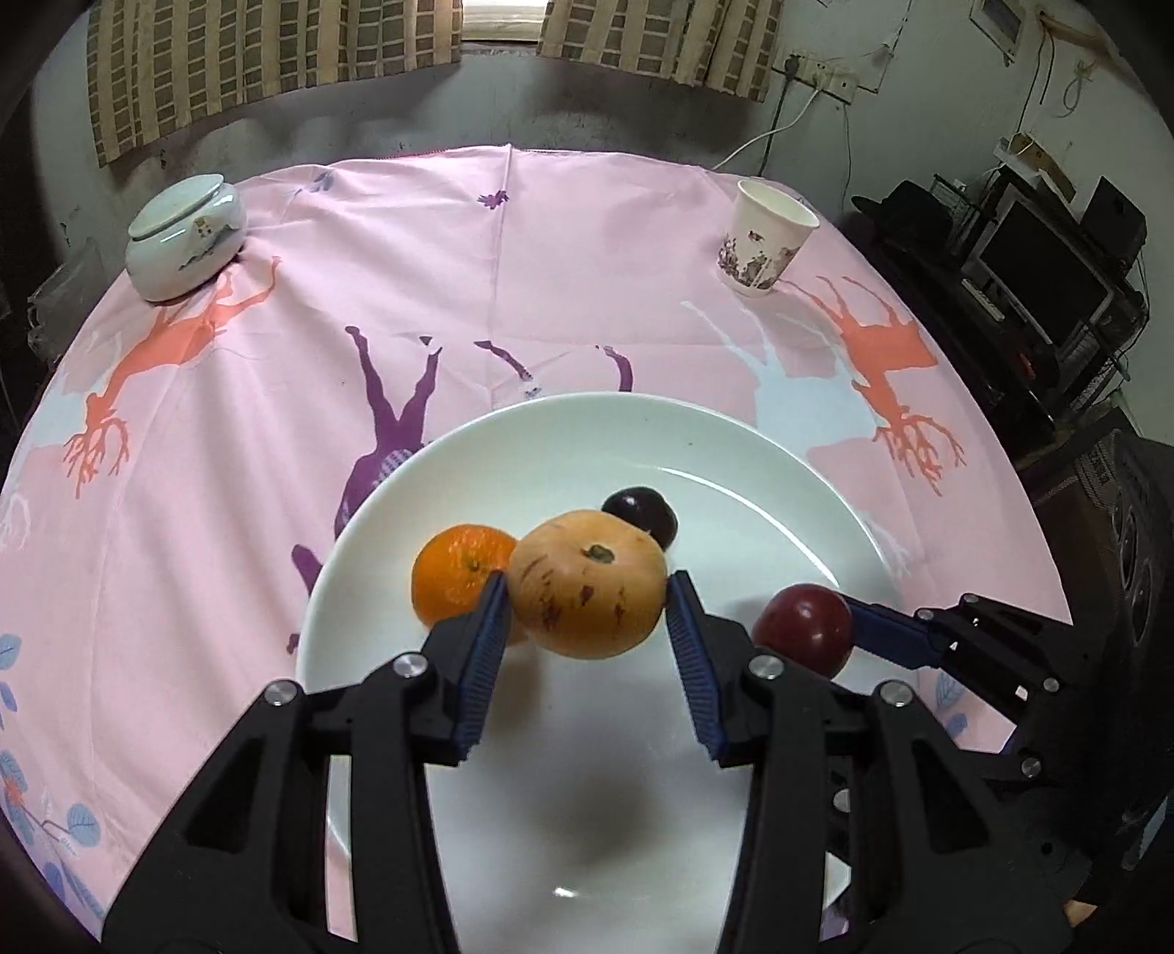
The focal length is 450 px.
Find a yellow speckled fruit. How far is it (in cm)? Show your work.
Location: (585, 577)
Opposite edges: (507, 584), (665, 584)
Size in pixels = 665 - 507 = 158 px
Actual size ≈ 3.9 cm
Distance from the camera = focal length × actual size / size in pixels = 450 × 3.9 / 158 = 11.1 cm
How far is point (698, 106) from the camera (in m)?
0.751
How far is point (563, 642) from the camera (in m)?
0.102
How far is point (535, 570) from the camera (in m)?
0.104
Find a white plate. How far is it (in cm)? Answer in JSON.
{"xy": [588, 829], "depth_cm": 13.0}
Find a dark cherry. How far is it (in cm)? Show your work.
Location: (642, 508)
Opposite edges: (616, 492), (676, 531)
Size in pixels = √((676 - 616)² + (531 - 492)²) = 72 px
Actual size ≈ 3.0 cm
Distance from the camera = focal length × actual size / size in pixels = 450 × 3.0 / 72 = 18.8 cm
